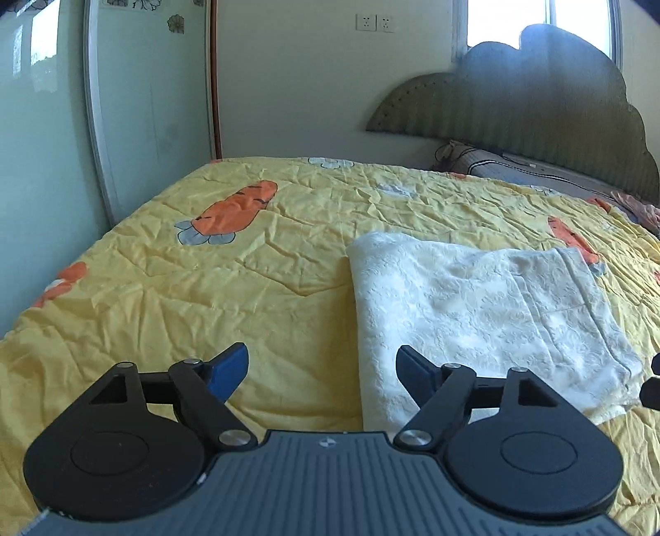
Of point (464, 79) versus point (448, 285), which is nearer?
point (448, 285)

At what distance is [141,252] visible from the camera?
0.33 metres

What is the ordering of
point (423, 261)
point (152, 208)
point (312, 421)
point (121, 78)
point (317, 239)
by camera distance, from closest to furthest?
point (312, 421) < point (423, 261) < point (317, 239) < point (152, 208) < point (121, 78)

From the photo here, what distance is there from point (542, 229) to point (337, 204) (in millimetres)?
376

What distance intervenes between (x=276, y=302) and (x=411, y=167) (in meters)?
1.29

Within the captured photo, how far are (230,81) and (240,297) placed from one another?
1382 mm

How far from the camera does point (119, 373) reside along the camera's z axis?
0.258 feet

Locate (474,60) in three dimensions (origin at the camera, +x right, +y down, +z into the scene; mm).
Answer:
(663, -970, 1003)

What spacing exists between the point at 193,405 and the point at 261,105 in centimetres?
149.7

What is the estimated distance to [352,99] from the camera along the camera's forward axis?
1.22 m

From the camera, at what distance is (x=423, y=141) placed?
4.212 feet

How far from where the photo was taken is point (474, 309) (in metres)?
0.25

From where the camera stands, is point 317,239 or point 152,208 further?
point 152,208

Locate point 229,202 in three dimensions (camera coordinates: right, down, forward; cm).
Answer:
(-15.1, -11.7, 45.8)

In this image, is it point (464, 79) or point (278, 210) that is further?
point (464, 79)

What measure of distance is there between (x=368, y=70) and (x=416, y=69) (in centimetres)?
21.9

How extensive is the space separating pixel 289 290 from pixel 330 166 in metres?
0.44

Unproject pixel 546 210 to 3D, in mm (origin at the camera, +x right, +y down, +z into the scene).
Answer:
(490, -149, 543)

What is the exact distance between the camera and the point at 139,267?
0.31 metres

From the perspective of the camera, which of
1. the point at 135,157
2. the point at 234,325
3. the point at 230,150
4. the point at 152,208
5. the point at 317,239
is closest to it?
the point at 234,325

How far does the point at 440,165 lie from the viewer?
3.984 feet

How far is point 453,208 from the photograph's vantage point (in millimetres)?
486

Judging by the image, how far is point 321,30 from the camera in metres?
1.04
